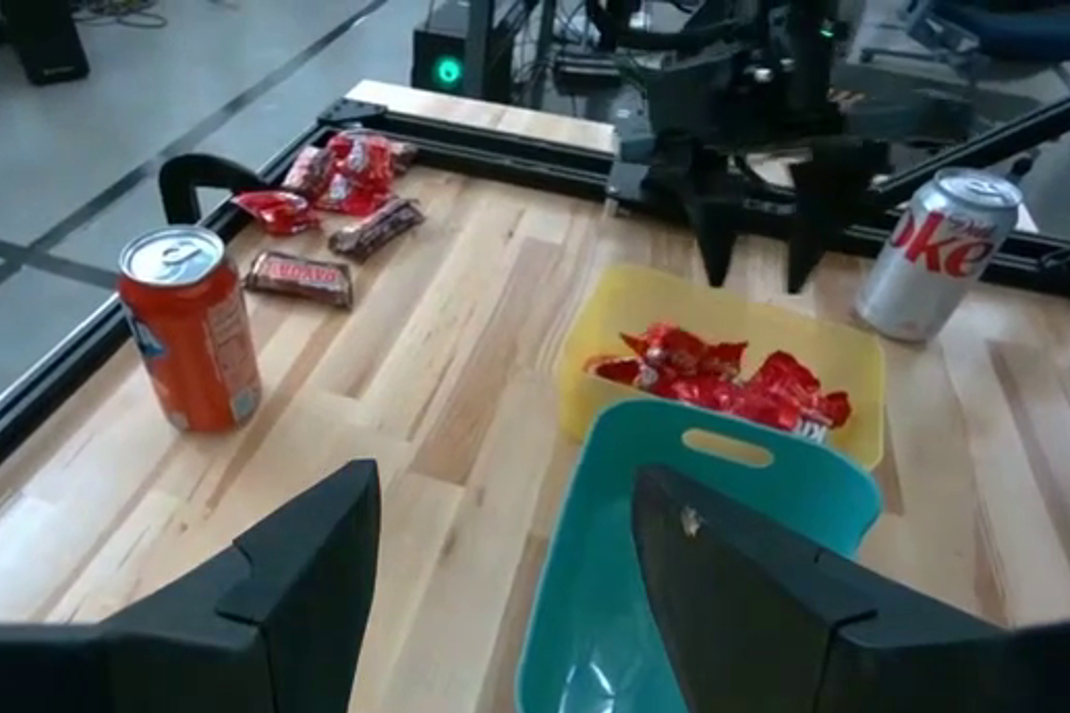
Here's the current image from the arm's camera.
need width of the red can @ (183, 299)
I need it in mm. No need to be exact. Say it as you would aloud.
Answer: sixty-two millimetres
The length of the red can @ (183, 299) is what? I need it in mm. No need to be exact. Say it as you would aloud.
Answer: one hundred twenty-eight millimetres
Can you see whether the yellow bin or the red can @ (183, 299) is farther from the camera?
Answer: the yellow bin
